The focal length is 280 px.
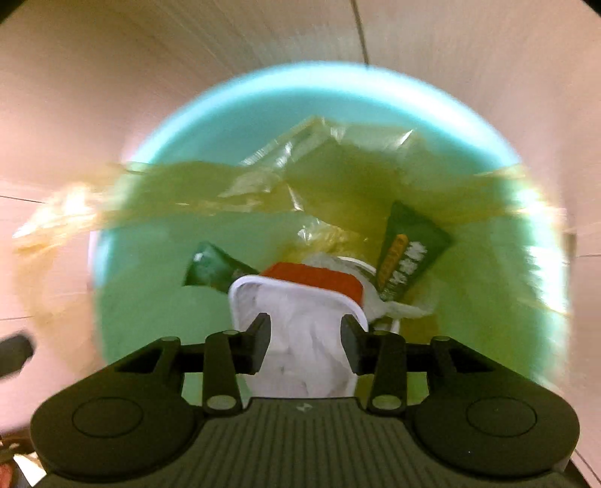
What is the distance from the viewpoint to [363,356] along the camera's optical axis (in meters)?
0.09

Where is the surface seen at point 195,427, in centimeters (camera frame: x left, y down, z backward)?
(2.2, 3.5, -4.4)

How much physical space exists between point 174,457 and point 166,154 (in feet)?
0.61

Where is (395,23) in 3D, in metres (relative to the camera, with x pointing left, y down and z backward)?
(-0.052, -0.130, -0.113)

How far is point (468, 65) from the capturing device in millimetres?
118

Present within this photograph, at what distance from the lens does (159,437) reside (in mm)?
39

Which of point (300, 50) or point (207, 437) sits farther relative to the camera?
point (300, 50)

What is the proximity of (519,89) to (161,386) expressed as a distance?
8.82 inches

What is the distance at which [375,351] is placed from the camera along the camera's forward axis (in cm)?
9.3

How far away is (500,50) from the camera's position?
0.324 ft

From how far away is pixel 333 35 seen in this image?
133 millimetres

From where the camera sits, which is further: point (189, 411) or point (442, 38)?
point (442, 38)

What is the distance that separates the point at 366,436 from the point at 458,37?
184mm

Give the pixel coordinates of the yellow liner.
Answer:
[188,179]

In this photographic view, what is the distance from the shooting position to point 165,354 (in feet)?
0.24

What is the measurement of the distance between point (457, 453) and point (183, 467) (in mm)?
47

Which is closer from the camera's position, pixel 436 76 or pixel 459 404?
pixel 459 404

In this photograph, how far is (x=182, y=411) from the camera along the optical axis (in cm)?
4.8
